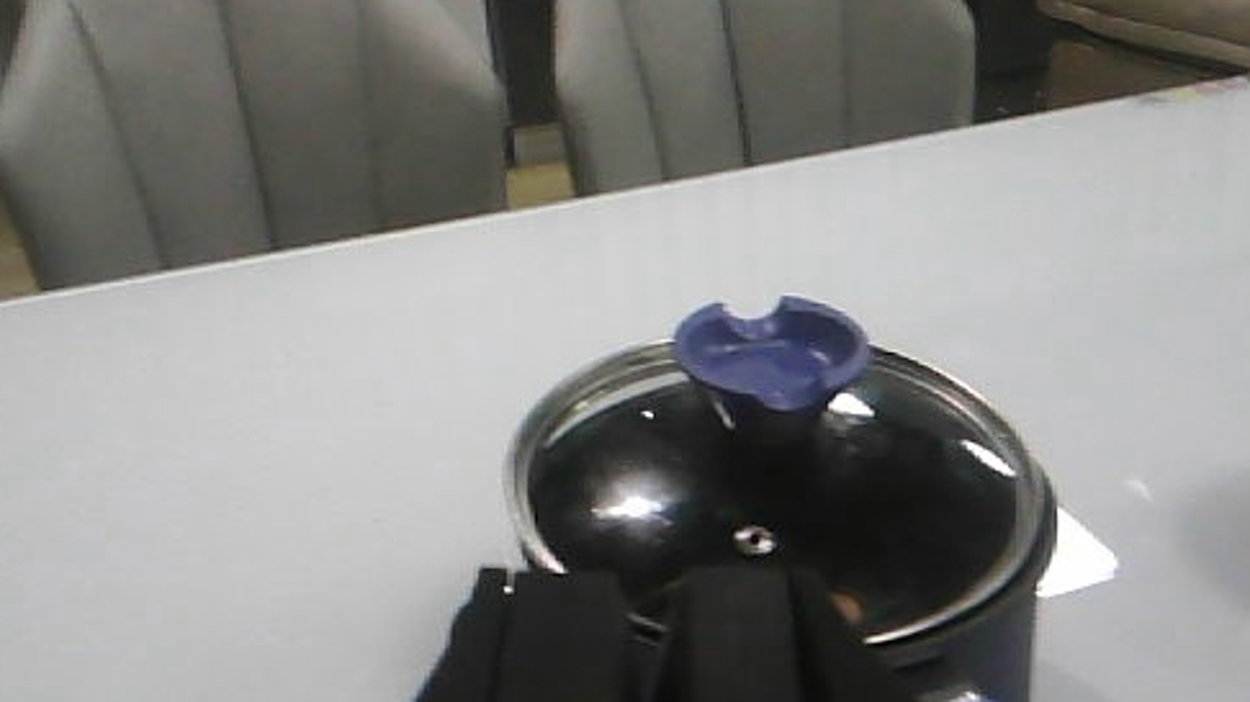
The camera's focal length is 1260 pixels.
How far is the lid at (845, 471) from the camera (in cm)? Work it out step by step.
Real span ~ 17.0 cm
Opposite edges: (516, 444), (1044, 488)
Span in the image = sqrt((1044 - 516)**2 + (488 - 444)**2) = 530 px
Distance from the camera = focal length * real span / span in the image = 1260 * 17.0 / 530 = 40.4 cm
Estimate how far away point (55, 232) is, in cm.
118.0
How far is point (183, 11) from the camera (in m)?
1.283
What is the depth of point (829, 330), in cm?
39.1
